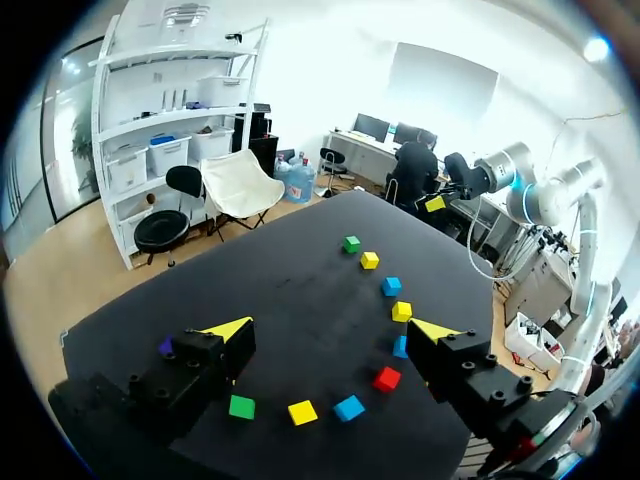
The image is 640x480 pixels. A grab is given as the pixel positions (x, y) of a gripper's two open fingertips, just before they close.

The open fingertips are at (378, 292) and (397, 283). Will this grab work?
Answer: Yes

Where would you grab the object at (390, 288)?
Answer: [[377, 281], [396, 299]]

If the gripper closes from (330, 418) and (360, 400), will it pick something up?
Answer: Yes

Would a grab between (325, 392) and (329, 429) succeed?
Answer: No

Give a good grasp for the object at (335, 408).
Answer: [[331, 418], [360, 400]]

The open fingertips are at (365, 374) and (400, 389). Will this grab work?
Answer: Yes

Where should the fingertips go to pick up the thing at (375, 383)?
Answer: [[370, 374], [396, 388]]

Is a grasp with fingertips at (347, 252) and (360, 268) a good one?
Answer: No

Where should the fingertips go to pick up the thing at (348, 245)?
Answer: [[341, 239], [359, 256]]

